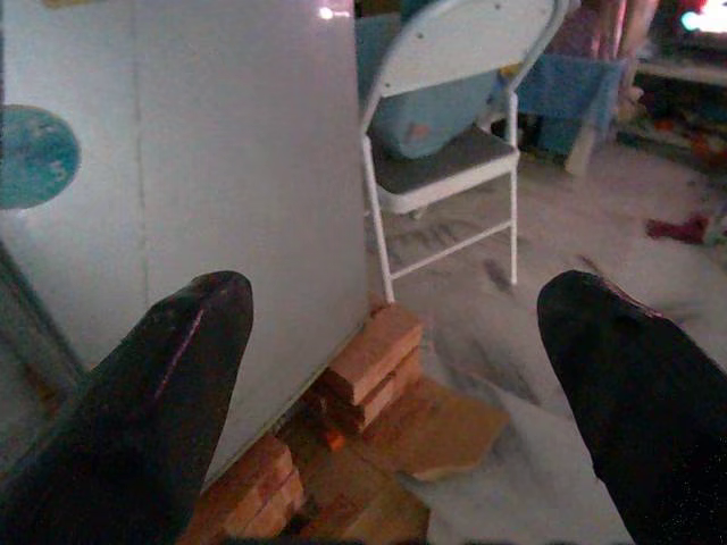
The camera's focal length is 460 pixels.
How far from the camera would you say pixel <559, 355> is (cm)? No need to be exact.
9
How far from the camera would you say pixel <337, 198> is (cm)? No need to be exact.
66
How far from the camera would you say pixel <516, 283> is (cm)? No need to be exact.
125
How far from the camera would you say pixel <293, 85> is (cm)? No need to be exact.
52
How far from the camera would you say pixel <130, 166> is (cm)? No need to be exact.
39
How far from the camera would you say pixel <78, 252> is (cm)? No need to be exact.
38
